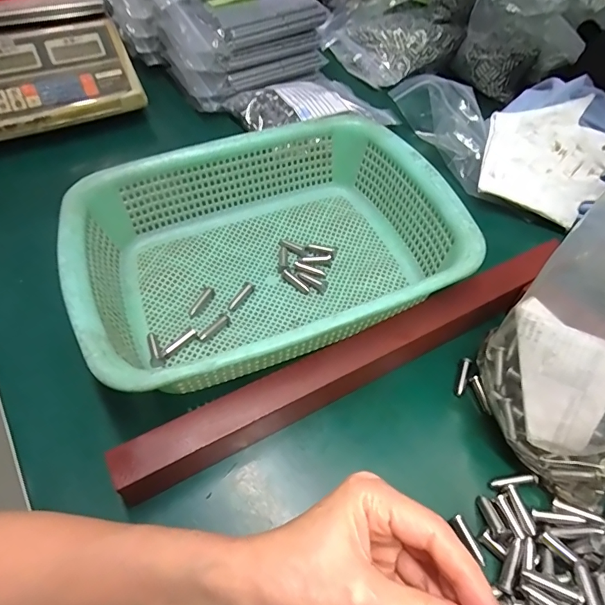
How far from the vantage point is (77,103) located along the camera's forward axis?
0.49m

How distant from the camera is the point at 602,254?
23.6cm

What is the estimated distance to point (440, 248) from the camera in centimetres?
35.1

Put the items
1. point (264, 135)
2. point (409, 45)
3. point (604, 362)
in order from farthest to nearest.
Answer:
point (409, 45) → point (264, 135) → point (604, 362)

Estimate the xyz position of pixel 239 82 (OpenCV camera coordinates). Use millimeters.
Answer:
(-81, -282, 546)

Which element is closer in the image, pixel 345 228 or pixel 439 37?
pixel 345 228

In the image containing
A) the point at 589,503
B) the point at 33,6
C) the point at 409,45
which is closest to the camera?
the point at 589,503

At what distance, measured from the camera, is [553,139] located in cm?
43.2

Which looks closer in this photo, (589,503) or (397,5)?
(589,503)

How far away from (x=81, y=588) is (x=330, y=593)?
122 millimetres

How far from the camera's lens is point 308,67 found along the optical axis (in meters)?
0.58

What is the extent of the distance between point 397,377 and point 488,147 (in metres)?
0.27

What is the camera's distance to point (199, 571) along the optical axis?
195 mm

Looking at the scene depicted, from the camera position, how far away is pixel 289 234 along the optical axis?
16.84 inches

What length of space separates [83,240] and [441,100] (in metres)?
0.40

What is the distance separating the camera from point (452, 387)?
0.34 metres

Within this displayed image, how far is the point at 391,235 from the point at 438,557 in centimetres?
29.3

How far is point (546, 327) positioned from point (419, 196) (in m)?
0.15

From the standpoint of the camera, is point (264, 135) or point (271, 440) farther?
point (264, 135)

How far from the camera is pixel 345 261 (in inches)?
16.01

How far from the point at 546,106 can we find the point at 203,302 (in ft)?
1.31

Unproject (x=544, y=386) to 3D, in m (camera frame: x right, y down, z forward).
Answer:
(0.151, 0.052, 0.266)

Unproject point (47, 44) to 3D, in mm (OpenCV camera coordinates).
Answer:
(-292, -295, 488)
